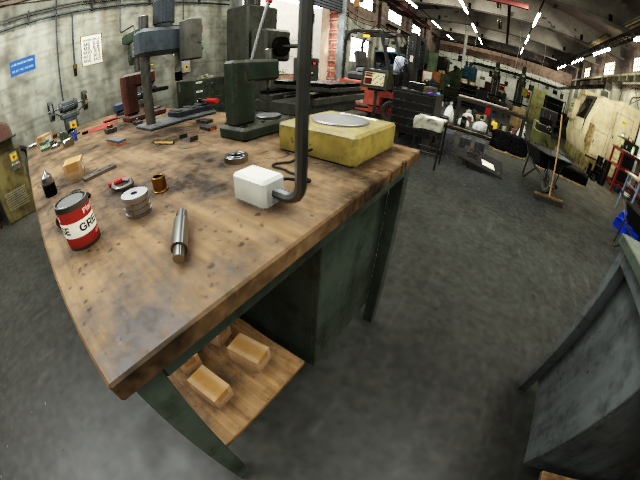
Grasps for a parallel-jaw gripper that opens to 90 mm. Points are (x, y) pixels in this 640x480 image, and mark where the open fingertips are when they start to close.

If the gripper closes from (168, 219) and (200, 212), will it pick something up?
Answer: No

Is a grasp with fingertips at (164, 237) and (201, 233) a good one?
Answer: Yes

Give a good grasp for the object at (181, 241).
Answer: [[169, 239], [195, 234]]

